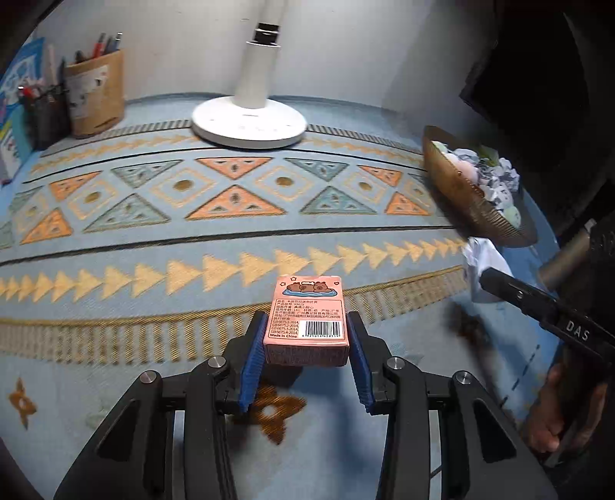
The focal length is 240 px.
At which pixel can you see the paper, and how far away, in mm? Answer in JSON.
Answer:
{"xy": [482, 265], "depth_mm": 145}

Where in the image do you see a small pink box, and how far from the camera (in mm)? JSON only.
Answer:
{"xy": [306, 319], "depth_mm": 109}

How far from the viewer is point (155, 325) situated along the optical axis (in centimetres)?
12.2

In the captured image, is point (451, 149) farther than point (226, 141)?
Yes

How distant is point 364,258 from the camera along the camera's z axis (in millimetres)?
200

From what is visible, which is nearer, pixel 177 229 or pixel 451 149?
pixel 177 229

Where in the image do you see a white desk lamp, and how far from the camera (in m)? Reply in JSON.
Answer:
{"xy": [250, 123], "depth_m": 0.253}

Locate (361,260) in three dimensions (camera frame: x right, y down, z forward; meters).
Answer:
(0.049, 0.003, 0.198)

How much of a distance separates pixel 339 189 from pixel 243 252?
0.133m

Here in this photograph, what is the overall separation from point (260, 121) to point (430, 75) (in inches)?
15.50

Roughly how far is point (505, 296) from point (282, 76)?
1.393 feet

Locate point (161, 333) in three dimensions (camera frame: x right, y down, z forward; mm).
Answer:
(-88, 47, 120)

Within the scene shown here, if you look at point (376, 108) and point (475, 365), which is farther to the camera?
point (376, 108)

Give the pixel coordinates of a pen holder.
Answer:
(98,92)

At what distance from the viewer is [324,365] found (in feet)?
0.331

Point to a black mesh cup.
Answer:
[48, 115]

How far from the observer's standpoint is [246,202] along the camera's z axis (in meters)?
0.199

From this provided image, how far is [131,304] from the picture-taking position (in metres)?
0.123

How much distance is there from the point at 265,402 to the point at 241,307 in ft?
0.203

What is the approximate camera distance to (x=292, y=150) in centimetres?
26.8

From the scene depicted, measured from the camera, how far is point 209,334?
131mm

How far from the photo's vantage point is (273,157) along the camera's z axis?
0.820 ft
